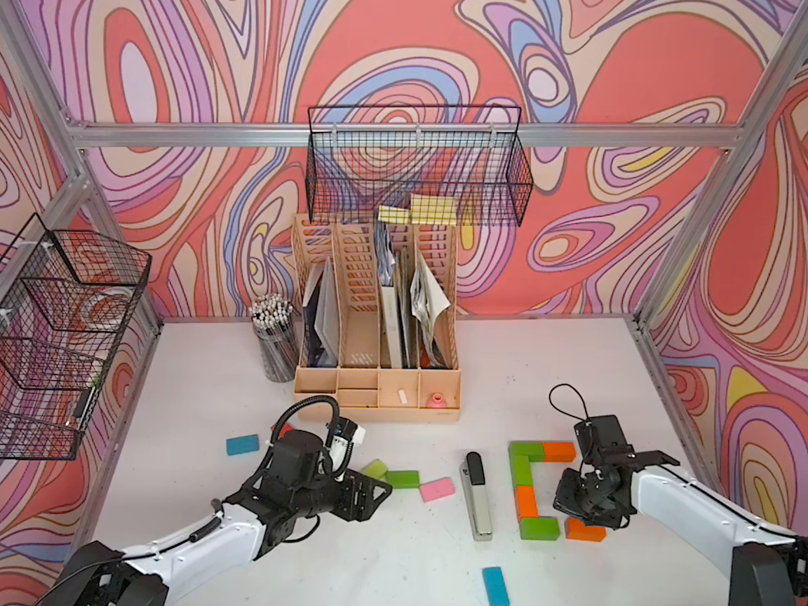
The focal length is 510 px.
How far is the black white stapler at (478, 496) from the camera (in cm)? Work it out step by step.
Edges: (472, 451), (484, 542)
Actual span: about 15.6 cm
Span in pixels = sqrt((484 - 472)^2 + (542 - 451)^2) = 92 px
Distance = focal length * actual span / span in pixels = 510 * 15.6 / 92 = 86.5 cm
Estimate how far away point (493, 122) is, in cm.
91.6
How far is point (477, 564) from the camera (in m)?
0.876
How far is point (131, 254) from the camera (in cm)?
85.6
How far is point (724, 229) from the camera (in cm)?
100.0
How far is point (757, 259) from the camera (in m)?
0.882
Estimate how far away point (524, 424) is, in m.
1.043
